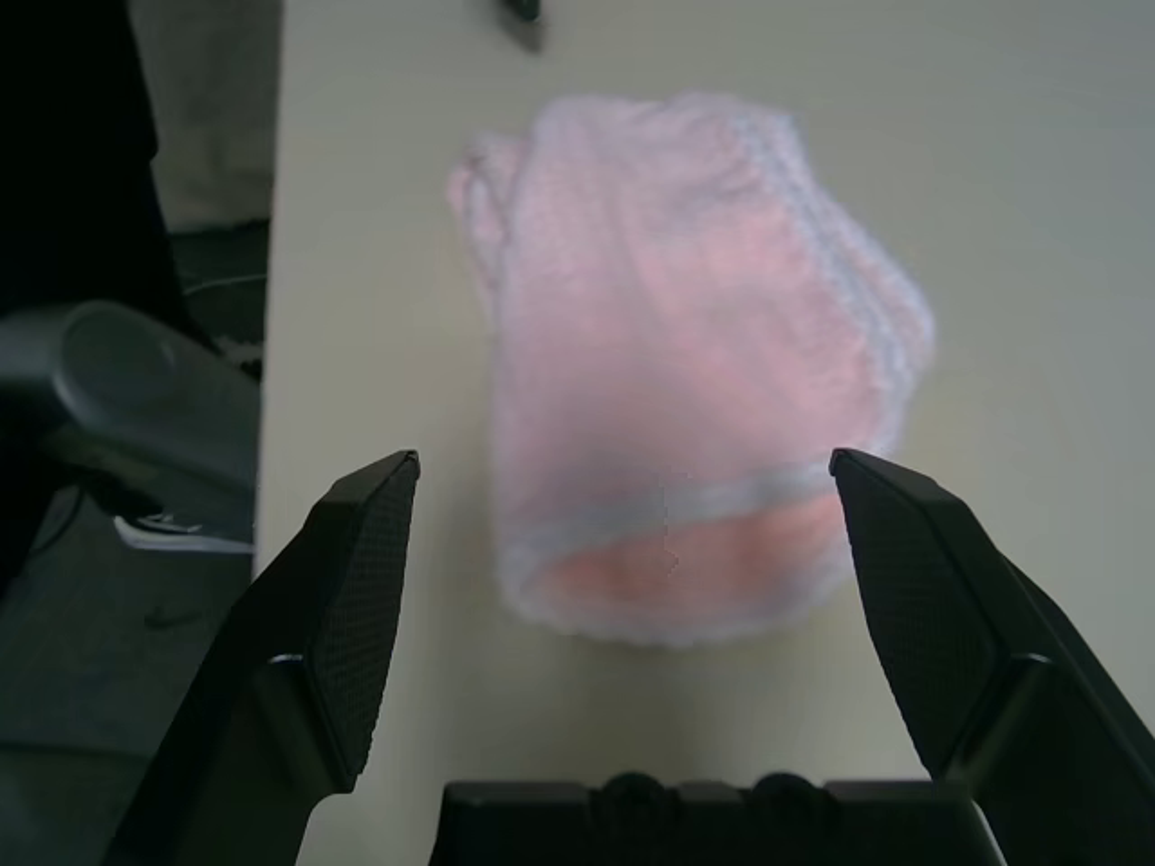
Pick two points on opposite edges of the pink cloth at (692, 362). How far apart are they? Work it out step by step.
Real span ~ 14.7 cm
Edges: (494, 388), (931, 332)
Span in the image = sqrt((931 - 494)**2 + (388 - 332)**2) = 441 px
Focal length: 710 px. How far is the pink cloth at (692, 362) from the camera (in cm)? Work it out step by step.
Distance = focal length * real span / span in the image = 710 * 14.7 / 441 = 23.7 cm
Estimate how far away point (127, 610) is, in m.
0.938
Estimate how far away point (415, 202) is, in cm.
26.6
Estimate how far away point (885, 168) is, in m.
0.288
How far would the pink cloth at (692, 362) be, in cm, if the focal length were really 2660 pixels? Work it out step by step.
Distance = focal length * real span / span in the image = 2660 * 14.7 / 441 = 88.7 cm
